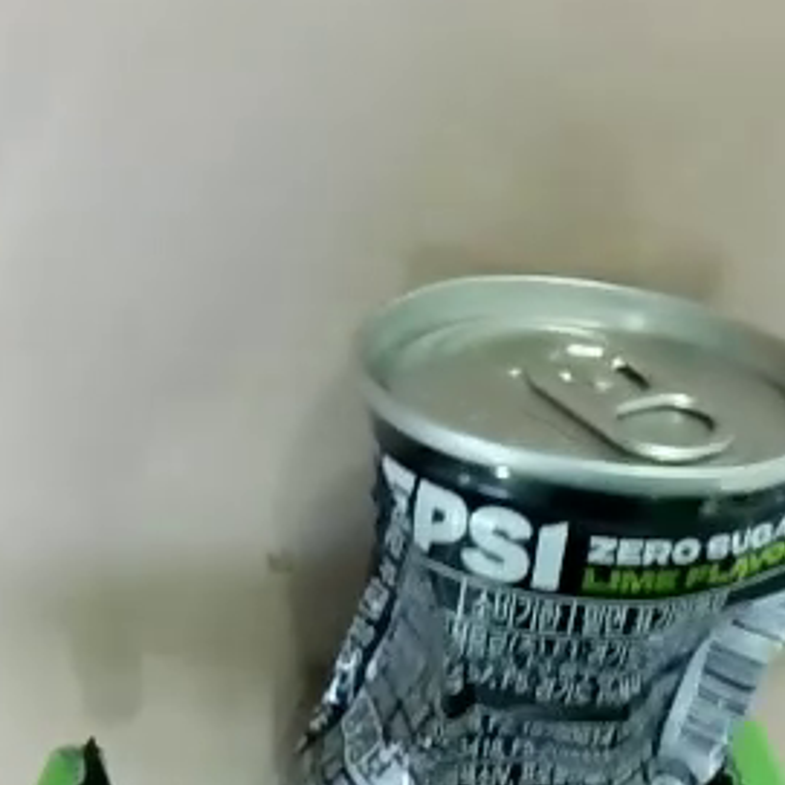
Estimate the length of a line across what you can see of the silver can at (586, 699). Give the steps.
True size ≈ 4.3 cm
Opposite edges: (339, 656), (733, 726)
Apparent size = √((733 - 339)² + (726 - 656)²) = 400 px
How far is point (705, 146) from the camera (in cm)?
11.3
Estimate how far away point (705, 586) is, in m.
0.093
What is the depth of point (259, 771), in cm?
15.5
